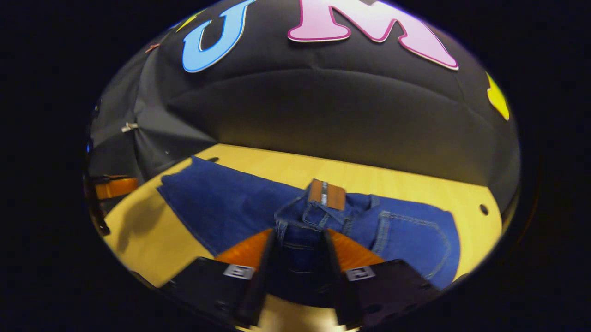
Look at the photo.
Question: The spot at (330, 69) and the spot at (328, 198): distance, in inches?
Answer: 11

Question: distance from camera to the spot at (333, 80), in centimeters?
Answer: 24

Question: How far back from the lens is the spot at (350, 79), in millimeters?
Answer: 226

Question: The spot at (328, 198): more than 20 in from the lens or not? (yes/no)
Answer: No.

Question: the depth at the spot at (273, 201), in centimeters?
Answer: 25

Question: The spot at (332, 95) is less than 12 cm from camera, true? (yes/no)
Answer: No.

